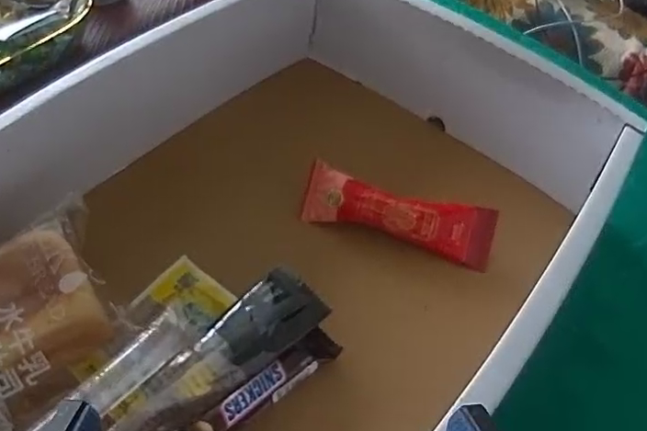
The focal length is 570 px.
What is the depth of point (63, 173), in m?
0.375
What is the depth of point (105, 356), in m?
0.303
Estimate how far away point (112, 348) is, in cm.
30.5
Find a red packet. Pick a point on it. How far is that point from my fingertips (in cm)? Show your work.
Where the fingertips would meet: pixel (275, 415), depth ≈ 12.9 cm
Red packet: pixel (400, 213), depth ≈ 37.1 cm
Ahead = object depth - fingertip depth = 37.1 - 12.9 = 24.2 cm
Right of the fingertips ≈ 8.5 cm
Down from the fingertips ≈ -6.7 cm
Total distance = √(ahead² + right² + down²) = √(24.2² + 8.5² + (-6.7)²) = 26.5 cm
